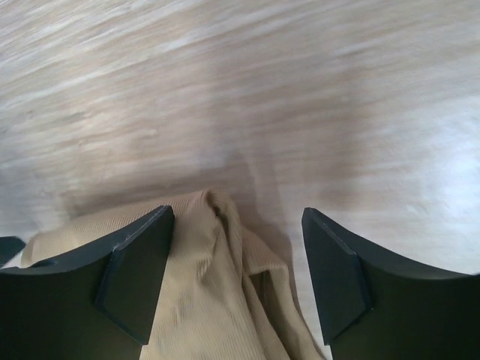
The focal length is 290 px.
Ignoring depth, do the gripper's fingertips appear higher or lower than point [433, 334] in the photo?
higher
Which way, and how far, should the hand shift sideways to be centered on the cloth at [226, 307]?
left 0.005 m
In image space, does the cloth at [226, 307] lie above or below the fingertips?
below
